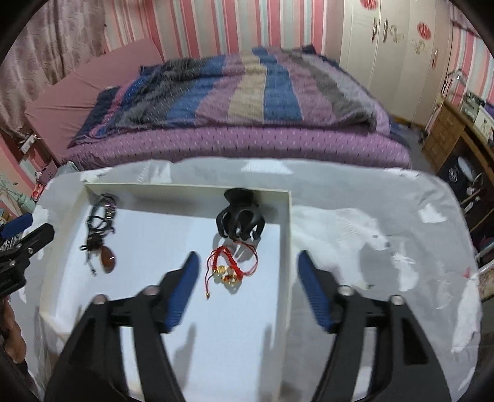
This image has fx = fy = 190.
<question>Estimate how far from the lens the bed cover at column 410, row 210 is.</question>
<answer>0.211 m</answer>
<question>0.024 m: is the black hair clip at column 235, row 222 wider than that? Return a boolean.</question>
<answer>True</answer>
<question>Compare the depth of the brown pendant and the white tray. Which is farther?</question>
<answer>The brown pendant</answer>
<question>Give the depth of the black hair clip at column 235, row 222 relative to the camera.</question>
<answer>0.189 m</answer>
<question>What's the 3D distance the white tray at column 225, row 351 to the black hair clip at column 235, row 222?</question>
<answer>0.132 m</answer>
